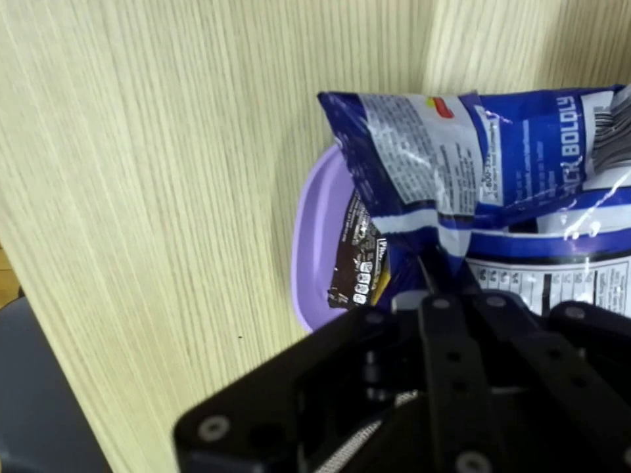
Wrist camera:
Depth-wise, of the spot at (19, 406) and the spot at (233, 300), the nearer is the spot at (233, 300).
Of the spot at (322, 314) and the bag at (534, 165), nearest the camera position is the bag at (534, 165).
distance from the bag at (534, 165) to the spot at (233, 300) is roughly 0.256 m
